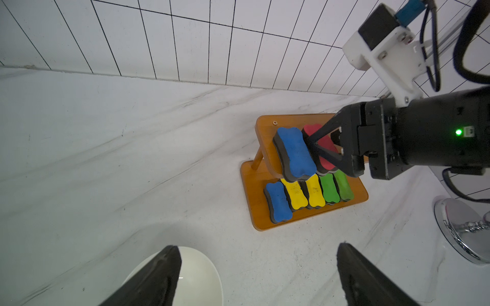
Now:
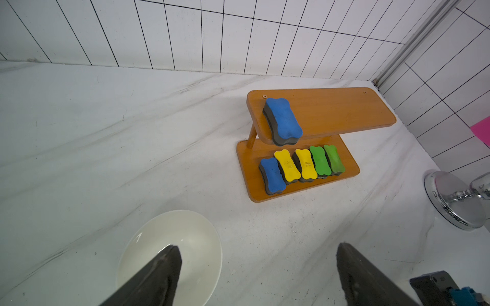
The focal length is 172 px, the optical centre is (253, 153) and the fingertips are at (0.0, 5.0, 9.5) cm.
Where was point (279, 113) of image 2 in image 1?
[291, 146]
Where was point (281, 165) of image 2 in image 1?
[288, 191]
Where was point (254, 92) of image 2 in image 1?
[264, 117]
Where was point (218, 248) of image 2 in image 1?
[218, 289]
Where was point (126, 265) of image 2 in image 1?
out of view
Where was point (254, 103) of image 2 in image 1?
[263, 130]
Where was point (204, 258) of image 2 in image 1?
[203, 298]
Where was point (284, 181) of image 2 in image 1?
[290, 208]
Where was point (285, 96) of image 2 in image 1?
[297, 123]
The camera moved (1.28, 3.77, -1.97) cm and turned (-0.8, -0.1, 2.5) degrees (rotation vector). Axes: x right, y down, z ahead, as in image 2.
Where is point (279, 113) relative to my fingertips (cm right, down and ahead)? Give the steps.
Same point in image 1: (291, 146)
Lens distortion: small, but non-square pixels can throw off triangulation
Depth ≈ 23.7 cm
Right of the camera ≈ 3.5 cm
Down from the camera ≈ -5.2 cm
Offset = (right, down, depth) - fingertips = (3.5, -5.2, 23.7) - (0.0, 5.0, 9.5) = (3.5, -10.2, 14.2) cm
Is that point where the fingertips would close? no
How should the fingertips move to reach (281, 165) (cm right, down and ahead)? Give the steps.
Same point in image 1: (288, 191)
Lens distortion: small, but non-square pixels can throw off triangulation
Depth ≈ 35.6 cm
Right of the camera = (x - centre x) × depth / focal length = (281 - 253) × 35.6 / 172 = 5.8 cm
Down from the camera = (y - centre y) × depth / focal length = (165 - 153) × 35.6 / 172 = 2.5 cm
Offset = (right, down, depth) - fingertips = (5.8, 2.5, 35.6) - (0.0, 5.0, 9.5) = (5.8, -2.5, 26.1) cm
Is that point where the fingertips would close? no
